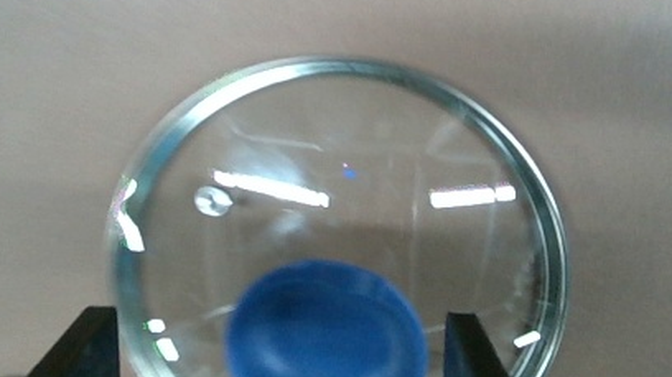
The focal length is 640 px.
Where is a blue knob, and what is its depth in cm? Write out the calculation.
Pixel: (328, 344)
Edge pixels: (227, 321), (426, 374)
Apparent size = sqrt((426 - 227)^2 + (374 - 321)^2) = 206 px
Physical size ≈ 6.2 cm
Distance from the camera = focal length * physical size / apparent size = 640 * 6.2 / 206 = 19.3 cm
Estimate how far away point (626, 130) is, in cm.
22.8
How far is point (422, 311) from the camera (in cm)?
24.6
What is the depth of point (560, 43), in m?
0.22
